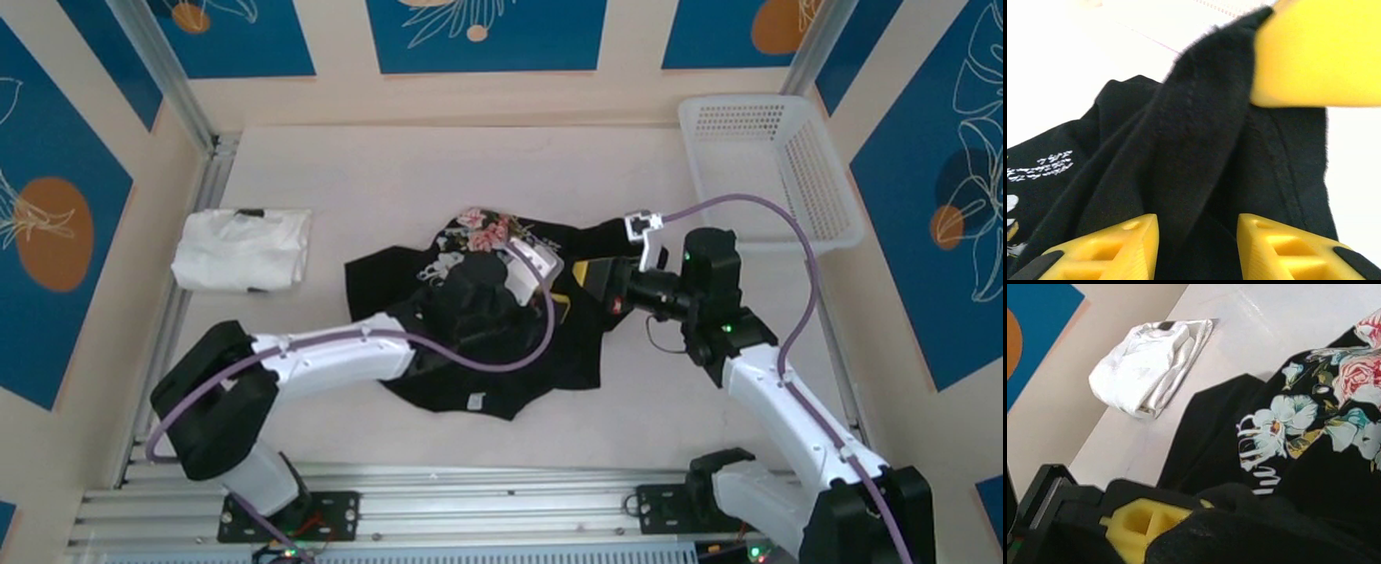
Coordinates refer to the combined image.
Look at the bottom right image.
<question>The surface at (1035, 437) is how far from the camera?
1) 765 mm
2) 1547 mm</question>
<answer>1)</answer>
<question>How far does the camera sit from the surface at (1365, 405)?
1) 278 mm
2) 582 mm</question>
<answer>1)</answer>
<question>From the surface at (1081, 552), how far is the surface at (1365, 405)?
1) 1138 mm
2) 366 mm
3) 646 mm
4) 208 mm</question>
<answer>4)</answer>
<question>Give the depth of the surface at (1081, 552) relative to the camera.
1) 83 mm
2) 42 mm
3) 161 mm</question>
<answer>3)</answer>
